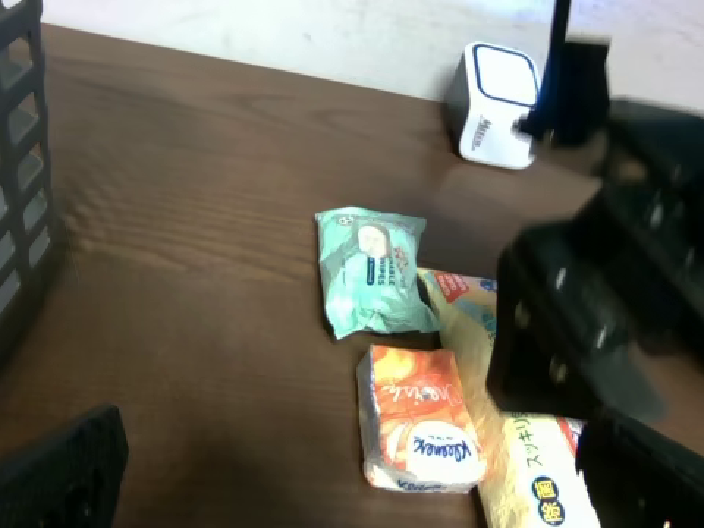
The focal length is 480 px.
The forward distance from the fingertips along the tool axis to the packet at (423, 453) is 0.092 m.
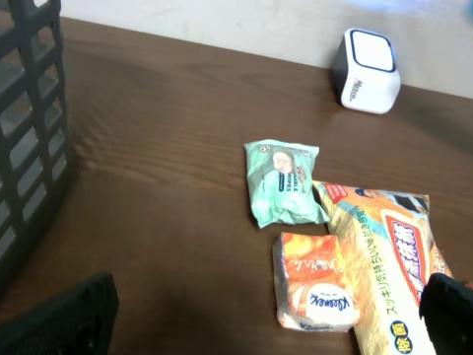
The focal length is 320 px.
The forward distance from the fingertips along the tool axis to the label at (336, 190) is 0.208 m.
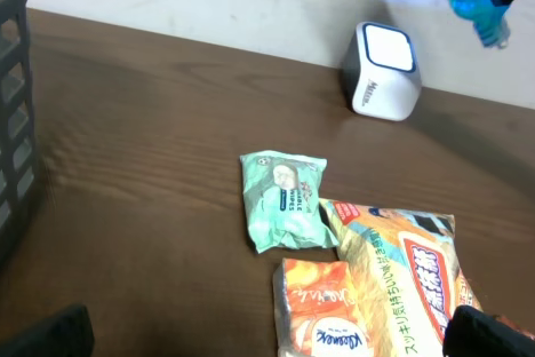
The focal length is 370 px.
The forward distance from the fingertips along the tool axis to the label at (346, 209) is 0.208 m.
